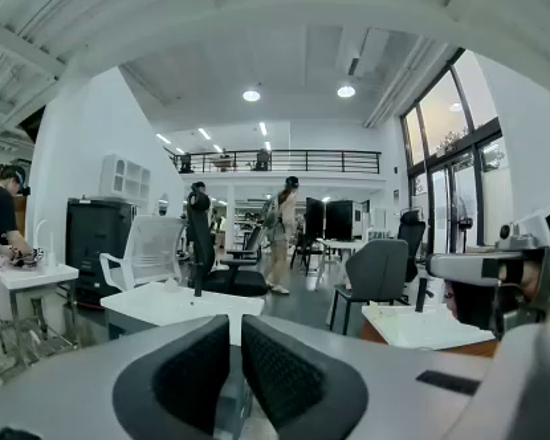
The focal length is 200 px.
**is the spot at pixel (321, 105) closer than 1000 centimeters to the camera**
Yes.

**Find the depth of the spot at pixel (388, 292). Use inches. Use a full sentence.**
From where the picture was taken, the spot at pixel (388, 292) is about 50.3 inches away.

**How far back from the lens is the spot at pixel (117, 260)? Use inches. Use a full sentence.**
Looking through the camera, the spot at pixel (117, 260) is about 42.3 inches away.

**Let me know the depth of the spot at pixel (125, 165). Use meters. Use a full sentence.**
The distance from the camera to the spot at pixel (125, 165) is 2.708 meters.

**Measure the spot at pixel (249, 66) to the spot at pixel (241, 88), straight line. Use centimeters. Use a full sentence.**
The spot at pixel (241, 88) lies at a distance from the spot at pixel (249, 66) of about 81.4 centimeters.

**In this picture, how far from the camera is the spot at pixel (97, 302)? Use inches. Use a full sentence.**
In this image, the depth of the spot at pixel (97, 302) is roughly 49.9 inches.

